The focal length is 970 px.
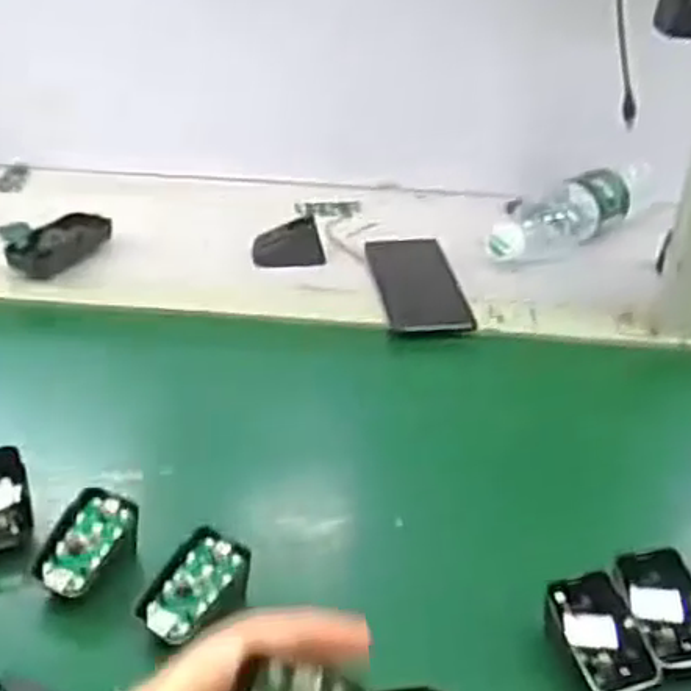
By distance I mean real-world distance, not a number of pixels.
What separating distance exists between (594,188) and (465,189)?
0.443ft

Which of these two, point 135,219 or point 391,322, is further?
point 135,219

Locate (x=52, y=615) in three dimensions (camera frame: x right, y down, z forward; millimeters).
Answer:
(-179, 164, 582)

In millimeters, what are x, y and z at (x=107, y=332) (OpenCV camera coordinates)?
(-254, -14, 1029)

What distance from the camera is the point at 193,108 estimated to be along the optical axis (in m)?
1.057

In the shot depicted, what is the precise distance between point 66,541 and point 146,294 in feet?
1.012

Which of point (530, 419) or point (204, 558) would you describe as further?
point (530, 419)

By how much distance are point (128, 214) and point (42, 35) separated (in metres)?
0.223

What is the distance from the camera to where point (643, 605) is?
0.580m

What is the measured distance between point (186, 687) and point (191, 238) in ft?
2.357

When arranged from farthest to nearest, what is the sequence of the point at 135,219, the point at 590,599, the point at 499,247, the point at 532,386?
the point at 135,219, the point at 499,247, the point at 532,386, the point at 590,599

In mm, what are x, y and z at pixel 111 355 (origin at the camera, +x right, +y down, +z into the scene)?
(-251, 11, 1037)

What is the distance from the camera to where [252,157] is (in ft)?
3.511

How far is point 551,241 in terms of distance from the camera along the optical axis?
0.953m

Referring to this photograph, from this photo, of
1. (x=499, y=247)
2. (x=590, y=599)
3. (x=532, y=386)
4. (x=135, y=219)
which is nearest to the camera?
(x=590, y=599)

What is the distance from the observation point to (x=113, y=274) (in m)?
0.879

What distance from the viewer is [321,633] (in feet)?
1.043

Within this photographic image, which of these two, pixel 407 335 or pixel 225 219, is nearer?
pixel 407 335

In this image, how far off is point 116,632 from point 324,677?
317 mm

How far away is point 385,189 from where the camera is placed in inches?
42.12

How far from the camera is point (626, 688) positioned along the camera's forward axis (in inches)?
21.12

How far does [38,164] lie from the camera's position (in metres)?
1.102

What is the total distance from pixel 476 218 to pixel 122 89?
1.325ft
